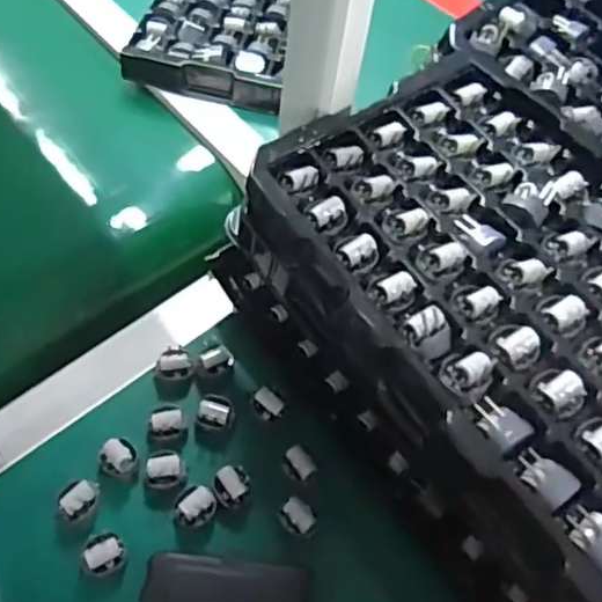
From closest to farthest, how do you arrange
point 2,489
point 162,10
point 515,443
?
point 515,443 < point 2,489 < point 162,10

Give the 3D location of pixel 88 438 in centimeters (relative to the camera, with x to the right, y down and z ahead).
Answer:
(-15.6, 9.9, 50.1)

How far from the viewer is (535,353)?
0.404 m

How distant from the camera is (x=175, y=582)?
1.468 ft

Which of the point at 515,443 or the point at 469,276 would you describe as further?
the point at 469,276

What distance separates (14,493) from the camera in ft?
1.557

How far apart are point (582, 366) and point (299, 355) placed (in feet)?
0.606

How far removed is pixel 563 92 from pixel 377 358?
0.278m

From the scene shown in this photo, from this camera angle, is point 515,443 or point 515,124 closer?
point 515,443

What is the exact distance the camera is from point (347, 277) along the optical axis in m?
0.412

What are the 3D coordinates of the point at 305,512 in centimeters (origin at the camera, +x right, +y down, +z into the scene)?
(0.1, 13.9, 47.2)

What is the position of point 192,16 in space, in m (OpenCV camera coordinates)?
(-0.116, -0.306, 0.713)

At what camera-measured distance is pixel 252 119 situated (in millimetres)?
688

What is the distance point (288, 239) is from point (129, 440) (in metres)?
0.193

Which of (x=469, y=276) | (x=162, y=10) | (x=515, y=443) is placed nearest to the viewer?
(x=515, y=443)

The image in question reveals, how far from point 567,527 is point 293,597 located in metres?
0.180

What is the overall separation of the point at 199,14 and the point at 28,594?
0.569m

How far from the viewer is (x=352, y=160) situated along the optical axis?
0.461m

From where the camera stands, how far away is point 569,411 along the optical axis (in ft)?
1.294

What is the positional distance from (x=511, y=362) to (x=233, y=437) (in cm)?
20.9

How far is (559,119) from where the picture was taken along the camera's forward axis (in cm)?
51.7

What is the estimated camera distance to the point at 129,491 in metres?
0.481

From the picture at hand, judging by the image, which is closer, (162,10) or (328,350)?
(328,350)
